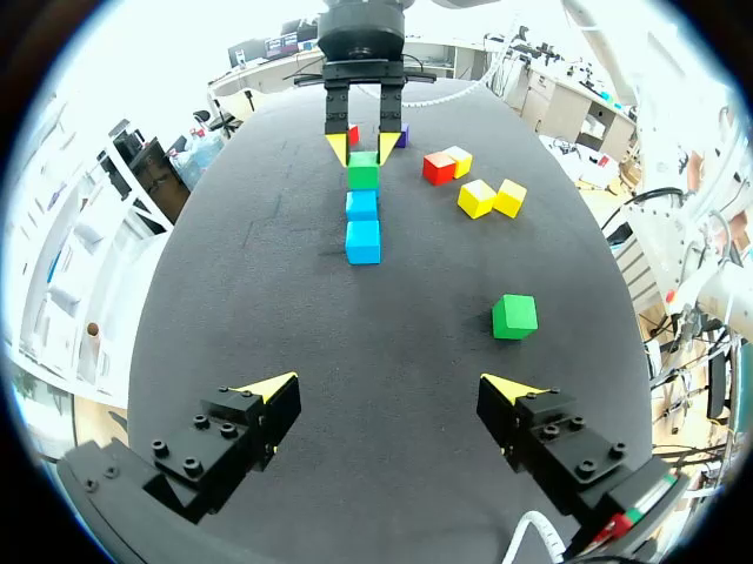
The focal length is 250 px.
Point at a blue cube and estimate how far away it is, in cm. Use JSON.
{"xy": [361, 234], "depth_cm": 22.5}
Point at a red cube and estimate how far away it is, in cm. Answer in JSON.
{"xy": [438, 165], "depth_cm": 27.3}
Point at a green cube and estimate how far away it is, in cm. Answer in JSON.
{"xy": [361, 165], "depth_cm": 22.3}
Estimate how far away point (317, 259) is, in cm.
24.7
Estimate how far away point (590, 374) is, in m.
0.179
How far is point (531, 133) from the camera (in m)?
0.389
